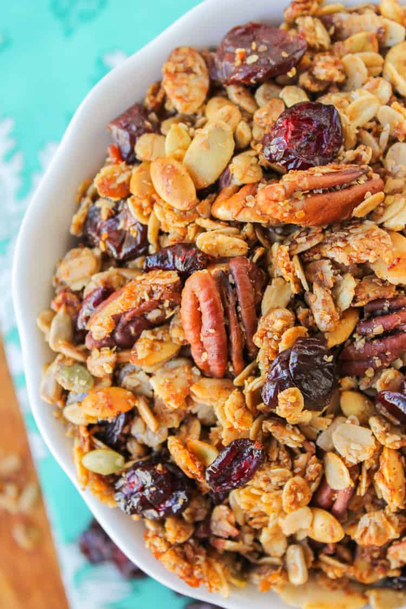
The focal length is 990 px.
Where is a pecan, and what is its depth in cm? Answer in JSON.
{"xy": [318, 203], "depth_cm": 20.5}
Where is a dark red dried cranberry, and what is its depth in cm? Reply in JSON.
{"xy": [259, 47], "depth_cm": 22.0}
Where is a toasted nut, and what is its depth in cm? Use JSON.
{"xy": [209, 152], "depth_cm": 21.7}
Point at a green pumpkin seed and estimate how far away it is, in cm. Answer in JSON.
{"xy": [103, 461], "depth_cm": 22.6}
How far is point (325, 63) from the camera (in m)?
0.220
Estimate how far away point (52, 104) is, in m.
0.289
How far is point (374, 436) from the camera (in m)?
0.210
